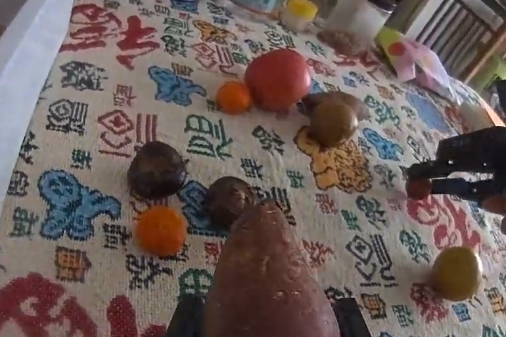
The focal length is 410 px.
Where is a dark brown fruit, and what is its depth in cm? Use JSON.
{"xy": [156, 170], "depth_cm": 27.6}
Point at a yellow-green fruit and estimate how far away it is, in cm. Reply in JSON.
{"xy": [459, 268], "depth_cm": 33.7}
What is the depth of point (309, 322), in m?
0.097
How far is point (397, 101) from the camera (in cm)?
60.4
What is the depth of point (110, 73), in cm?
35.7
